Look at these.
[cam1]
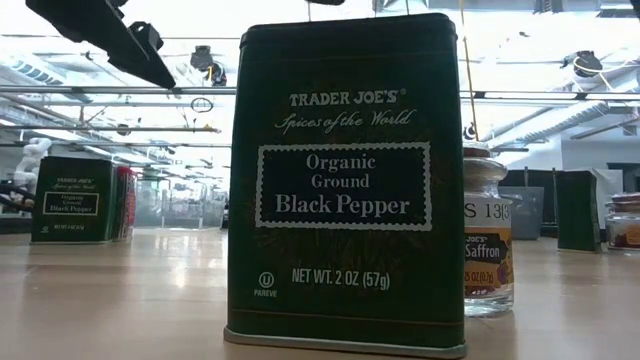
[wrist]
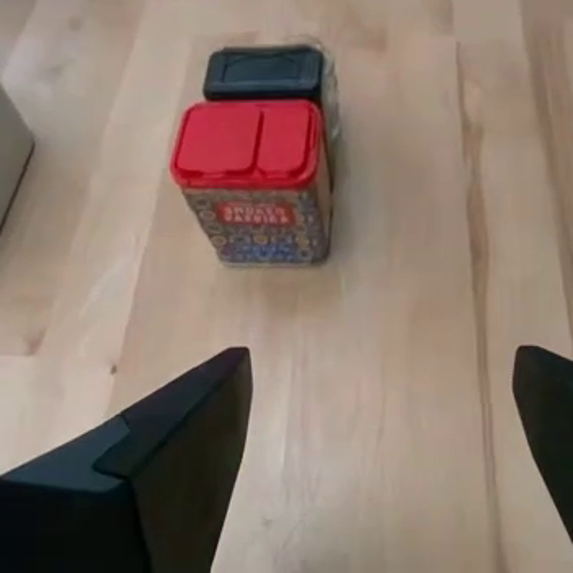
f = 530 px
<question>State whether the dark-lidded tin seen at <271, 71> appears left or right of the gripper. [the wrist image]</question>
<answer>Left</answer>
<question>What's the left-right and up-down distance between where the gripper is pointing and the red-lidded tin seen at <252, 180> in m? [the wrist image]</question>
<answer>Left 0.044 m, up 0.019 m</answer>
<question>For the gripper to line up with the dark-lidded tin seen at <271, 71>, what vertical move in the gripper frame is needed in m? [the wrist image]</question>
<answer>Up 0.065 m</answer>
